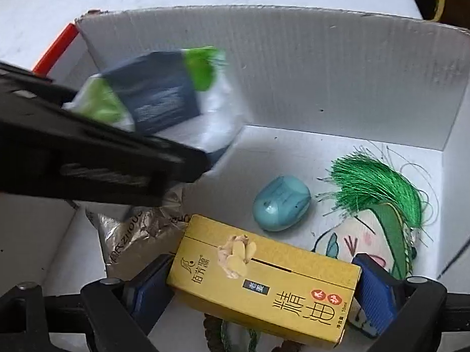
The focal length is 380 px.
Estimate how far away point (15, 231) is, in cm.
21.8
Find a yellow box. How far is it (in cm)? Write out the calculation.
Pixel: (248, 279)
Edge pixels: (176, 255), (348, 311)
Size in the image = sqrt((348 - 176)**2 + (311 - 255)**2) = 181 px
Actual size ~ 6.0 cm
Depth = focal length * actual size / size in the image = 380 * 6.0 / 181 = 12.6 cm
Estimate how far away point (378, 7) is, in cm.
36.8
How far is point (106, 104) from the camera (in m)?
0.17
